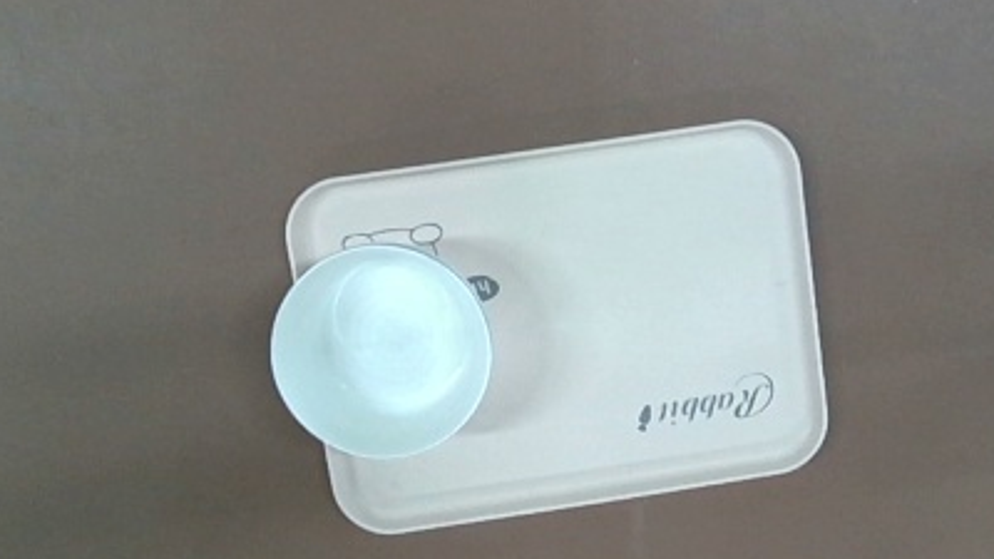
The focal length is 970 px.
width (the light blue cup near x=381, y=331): 0.119 metres
